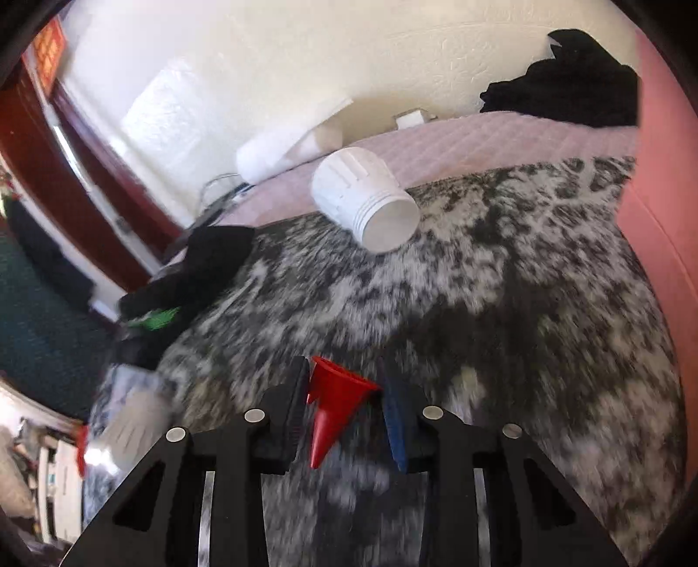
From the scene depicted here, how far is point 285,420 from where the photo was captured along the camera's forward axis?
0.076 metres

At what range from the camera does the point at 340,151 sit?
16.0cm

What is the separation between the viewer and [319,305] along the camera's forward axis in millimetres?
170

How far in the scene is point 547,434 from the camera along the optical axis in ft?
0.244

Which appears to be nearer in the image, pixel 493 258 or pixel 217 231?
pixel 493 258

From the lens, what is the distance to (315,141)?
1.025 ft

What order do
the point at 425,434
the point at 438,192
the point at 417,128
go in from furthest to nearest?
the point at 417,128 → the point at 438,192 → the point at 425,434

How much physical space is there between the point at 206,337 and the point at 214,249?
0.080 m

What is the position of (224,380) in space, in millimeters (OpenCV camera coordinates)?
(-83, 59, 169)

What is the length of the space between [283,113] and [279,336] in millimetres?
397

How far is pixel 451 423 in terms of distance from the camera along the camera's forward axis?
0.223 feet

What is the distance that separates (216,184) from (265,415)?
589 mm

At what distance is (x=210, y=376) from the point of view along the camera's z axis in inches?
6.96

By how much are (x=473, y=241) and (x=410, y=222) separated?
0.041 meters

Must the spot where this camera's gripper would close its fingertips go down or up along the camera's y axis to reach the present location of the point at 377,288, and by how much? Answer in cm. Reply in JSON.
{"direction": "up", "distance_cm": 4.1}

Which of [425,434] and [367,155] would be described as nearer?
[425,434]

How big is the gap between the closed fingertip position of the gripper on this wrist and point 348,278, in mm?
65

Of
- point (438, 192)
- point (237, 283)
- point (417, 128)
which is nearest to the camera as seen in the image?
point (438, 192)

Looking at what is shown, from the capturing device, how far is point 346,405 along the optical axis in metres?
0.105

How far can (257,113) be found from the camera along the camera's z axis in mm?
372

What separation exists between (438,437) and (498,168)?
205 millimetres

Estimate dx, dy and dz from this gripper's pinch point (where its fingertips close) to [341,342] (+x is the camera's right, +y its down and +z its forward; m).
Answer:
(-0.002, -0.011, 0.018)

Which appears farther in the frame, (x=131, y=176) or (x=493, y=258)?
(x=131, y=176)

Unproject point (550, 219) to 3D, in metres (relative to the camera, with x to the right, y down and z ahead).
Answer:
(0.132, -0.049, 0.126)

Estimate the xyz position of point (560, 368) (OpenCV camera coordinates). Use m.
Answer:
(0.096, 0.032, 0.086)

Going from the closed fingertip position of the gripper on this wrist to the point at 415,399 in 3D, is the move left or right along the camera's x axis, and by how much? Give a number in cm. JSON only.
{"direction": "right", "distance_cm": 2.3}

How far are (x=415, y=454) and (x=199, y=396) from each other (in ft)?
0.556
